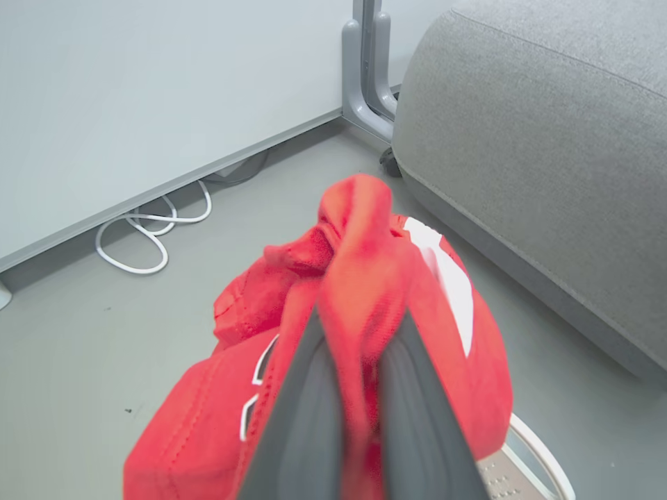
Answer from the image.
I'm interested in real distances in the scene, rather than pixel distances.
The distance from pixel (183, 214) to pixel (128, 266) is 12.8 cm.
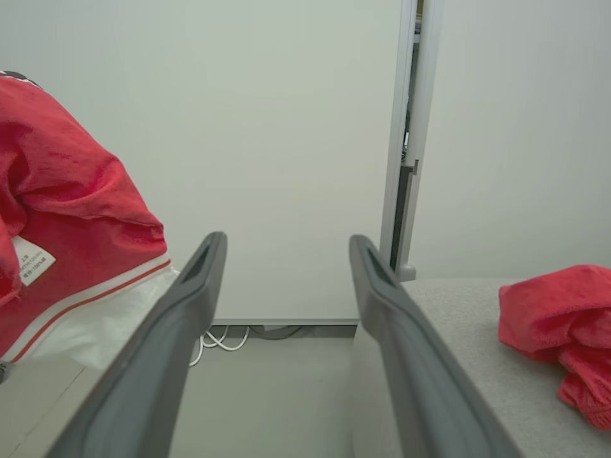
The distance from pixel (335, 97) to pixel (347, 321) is 56.9 cm.
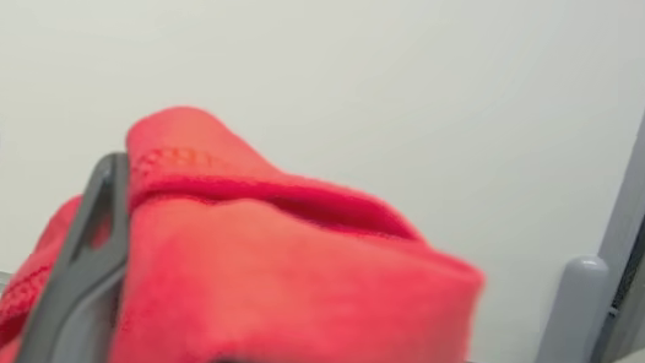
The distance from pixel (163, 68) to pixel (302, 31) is 15.4 cm.
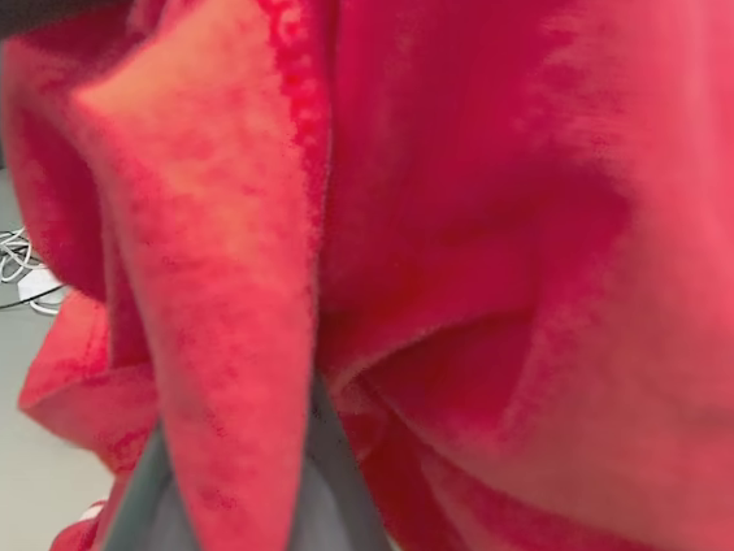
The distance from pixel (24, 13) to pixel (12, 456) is 89.6 cm.
